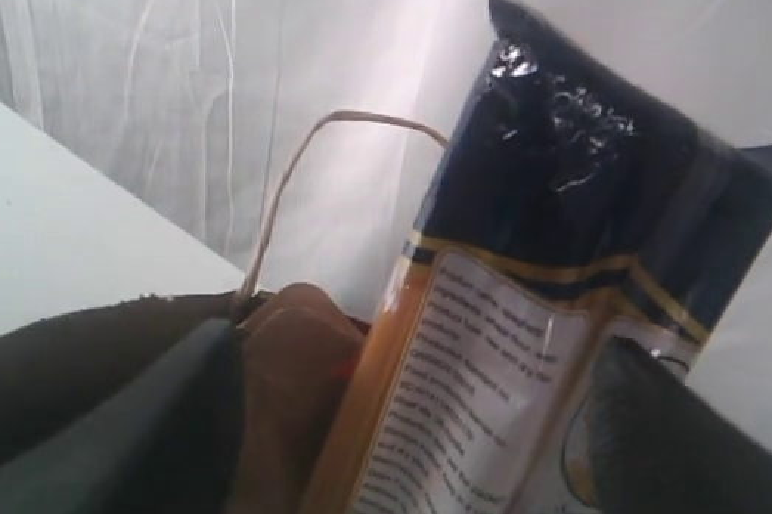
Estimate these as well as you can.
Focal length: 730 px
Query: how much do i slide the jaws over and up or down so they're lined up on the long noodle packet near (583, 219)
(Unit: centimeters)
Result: 4 cm right and 1 cm up
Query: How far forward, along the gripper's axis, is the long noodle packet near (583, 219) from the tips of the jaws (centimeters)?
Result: 4 cm
